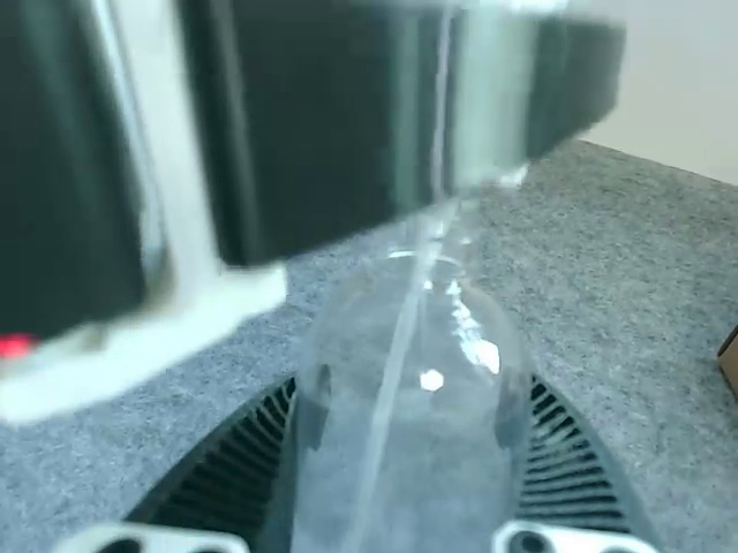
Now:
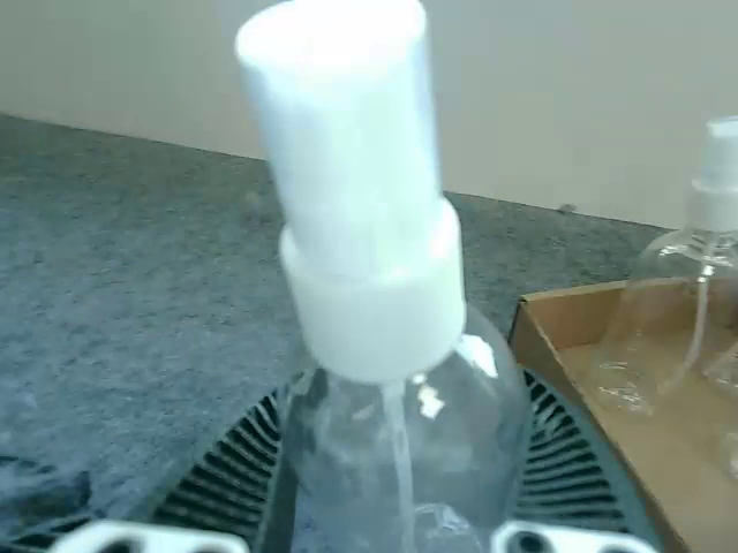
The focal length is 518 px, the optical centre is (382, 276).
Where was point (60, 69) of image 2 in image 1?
out of view
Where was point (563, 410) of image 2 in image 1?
on the gripper
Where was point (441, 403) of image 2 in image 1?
moved
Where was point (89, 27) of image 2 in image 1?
out of view
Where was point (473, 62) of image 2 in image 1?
[721, 17]
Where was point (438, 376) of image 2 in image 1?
moved
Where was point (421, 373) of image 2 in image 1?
moved
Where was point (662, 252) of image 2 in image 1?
out of view
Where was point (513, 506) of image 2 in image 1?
on the gripper
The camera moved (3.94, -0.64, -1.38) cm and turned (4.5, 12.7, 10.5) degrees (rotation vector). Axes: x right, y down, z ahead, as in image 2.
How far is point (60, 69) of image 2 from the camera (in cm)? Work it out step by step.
Match in image 1: out of view, so can't triangulate
Estimated depth: about 52.9 cm
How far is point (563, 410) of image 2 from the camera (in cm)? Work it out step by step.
Match in image 1: it moves with the camera, so can't triangulate
Estimated depth: about 10.1 cm
